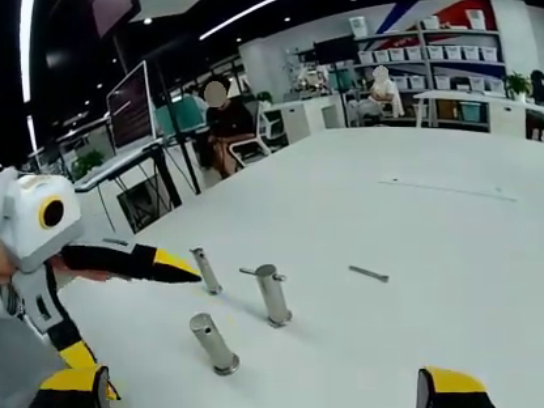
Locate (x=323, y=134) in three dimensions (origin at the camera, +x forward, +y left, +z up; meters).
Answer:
(1.140, -0.220, 0.301)

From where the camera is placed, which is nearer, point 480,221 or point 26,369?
point 26,369

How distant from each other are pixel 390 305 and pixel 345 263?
0.298 ft

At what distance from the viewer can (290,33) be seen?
16.751ft

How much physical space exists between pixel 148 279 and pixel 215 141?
228.1 cm

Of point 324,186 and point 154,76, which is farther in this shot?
point 154,76

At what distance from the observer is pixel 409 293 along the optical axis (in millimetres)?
255

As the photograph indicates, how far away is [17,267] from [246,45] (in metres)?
6.324

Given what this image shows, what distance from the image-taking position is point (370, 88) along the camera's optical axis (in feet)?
14.631

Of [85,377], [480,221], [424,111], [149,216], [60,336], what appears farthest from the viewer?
[424,111]

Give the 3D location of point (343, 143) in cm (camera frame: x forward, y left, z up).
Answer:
(92.6, -24.7, 21.6)

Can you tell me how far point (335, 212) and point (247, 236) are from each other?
15.4 centimetres

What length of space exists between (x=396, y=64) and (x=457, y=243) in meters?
5.264

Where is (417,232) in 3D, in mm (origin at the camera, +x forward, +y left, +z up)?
(352, -207, -32)

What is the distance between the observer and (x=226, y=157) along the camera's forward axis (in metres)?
2.395

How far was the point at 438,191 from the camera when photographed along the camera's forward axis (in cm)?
44.8

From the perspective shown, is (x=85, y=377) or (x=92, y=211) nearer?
(x=85, y=377)

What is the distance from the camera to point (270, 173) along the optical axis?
0.771 metres

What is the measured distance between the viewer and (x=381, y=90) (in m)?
3.931

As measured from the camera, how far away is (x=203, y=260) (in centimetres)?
31.4

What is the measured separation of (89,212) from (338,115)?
11.382 feet

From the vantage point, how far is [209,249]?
0.446 meters

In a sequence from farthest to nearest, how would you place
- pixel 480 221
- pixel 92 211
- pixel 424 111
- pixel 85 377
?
pixel 424 111 > pixel 92 211 > pixel 480 221 > pixel 85 377
